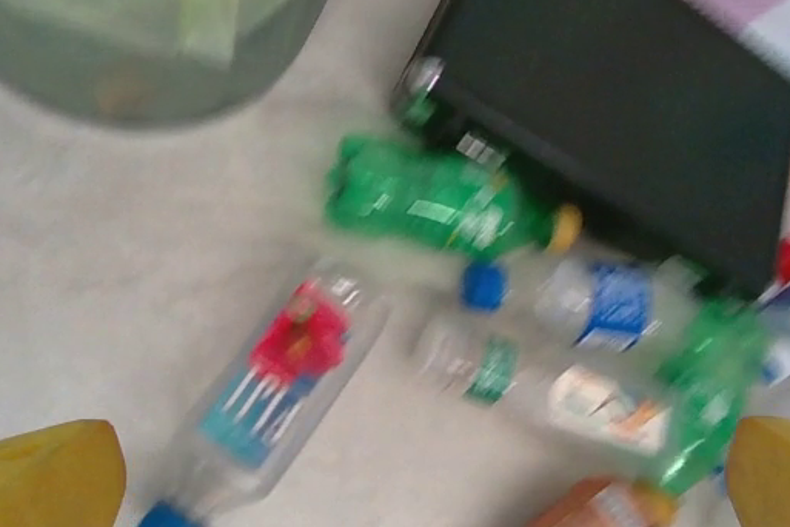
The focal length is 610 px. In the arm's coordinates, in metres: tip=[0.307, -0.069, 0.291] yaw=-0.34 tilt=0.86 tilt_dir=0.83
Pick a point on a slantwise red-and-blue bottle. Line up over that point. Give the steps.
Slantwise red-and-blue bottle: at (282, 384)
Where the gripper would land: (230, 432)
Offset right in the picture ≈ 0.022 m
Offset up in the picture ≈ 0.023 m
Picture right, in the arm's axes = (cos(yaw), sin(yaw)) = (cos(-0.34), sin(-0.34)) = (0.943, -0.333)
Picture up, in the arm's axes = (-sin(yaw), cos(yaw)) = (0.333, 0.943)
Move = offset right × picture right + offset up × picture up = 0.022 × (0.943, -0.333) + 0.023 × (0.333, 0.943) = (0.028, 0.014) m
New position = tip + move = (0.307, -0.069) + (0.028, 0.014) = (0.335, -0.055) m
Length of the move = √(0.028² + 0.014²) = 0.031 m
Lined up already (within 0.02 m)? 0.031 ≥ 0.02, so no
